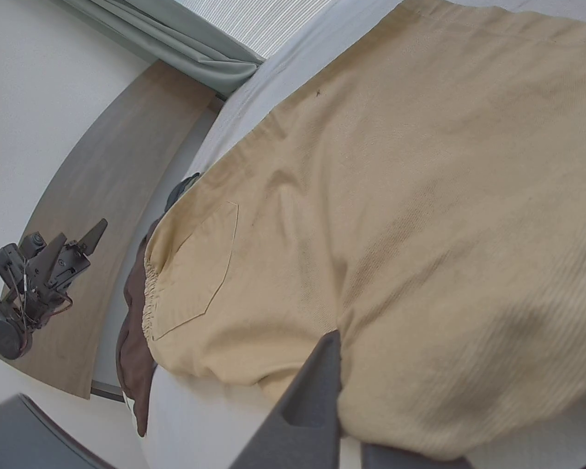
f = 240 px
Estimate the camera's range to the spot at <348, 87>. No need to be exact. ~16 cm
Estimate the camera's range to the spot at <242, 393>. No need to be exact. ~15 cm
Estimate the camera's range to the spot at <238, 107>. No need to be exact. ~71 cm
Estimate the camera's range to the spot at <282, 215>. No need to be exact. ~16 cm
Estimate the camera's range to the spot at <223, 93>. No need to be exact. ~119 cm
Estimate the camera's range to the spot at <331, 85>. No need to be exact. ~17 cm
